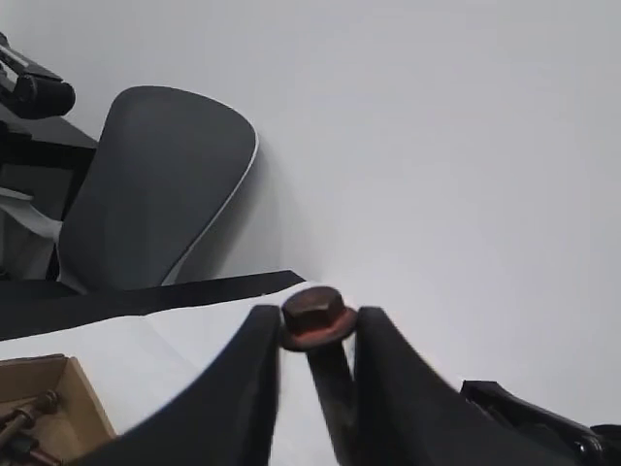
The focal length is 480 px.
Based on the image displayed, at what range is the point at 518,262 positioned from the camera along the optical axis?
28.81 inches

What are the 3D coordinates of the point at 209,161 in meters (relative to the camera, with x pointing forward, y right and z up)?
(1.001, -0.213, 0.105)

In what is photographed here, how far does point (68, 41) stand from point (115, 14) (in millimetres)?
263

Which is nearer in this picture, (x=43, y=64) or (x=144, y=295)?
(x=144, y=295)

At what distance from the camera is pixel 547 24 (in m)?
0.701

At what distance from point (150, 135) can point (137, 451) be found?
1.141 meters

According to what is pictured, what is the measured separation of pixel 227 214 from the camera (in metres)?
1.102

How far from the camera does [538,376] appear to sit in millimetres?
714

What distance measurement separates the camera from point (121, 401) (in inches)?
18.91

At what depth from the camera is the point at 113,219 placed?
43.85 inches

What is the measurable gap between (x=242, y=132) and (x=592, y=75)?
633 millimetres

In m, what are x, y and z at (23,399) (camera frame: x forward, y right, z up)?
(0.440, -0.261, -0.171)

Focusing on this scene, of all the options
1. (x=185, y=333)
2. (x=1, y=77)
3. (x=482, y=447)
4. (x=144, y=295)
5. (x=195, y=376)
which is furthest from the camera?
(x=1, y=77)

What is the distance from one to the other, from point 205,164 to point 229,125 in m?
0.103

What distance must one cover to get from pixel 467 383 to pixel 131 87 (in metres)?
1.187

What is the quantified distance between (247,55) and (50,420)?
0.818 m

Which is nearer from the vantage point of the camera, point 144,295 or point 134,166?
point 144,295

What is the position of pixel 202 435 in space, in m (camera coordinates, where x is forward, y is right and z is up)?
(0.065, -0.015, -0.030)

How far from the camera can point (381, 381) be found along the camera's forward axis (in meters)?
0.087

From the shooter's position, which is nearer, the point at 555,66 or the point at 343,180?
the point at 555,66

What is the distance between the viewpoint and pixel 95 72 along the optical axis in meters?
1.419

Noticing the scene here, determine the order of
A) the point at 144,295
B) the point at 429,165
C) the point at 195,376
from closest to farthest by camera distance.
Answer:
the point at 195,376, the point at 144,295, the point at 429,165

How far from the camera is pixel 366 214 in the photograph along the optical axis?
0.885 metres
